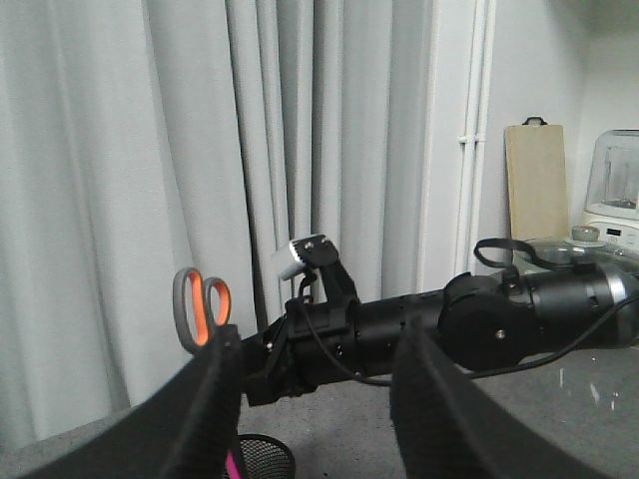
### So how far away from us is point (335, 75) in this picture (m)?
Close to 0.818 m.

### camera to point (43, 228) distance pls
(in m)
Looks like 0.571 m.

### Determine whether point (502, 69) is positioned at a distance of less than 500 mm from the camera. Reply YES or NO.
NO

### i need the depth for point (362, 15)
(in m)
Estimated at 0.857 m.

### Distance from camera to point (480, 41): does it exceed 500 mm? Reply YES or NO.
YES

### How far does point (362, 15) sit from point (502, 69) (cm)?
Somewhere around 43.1 cm.

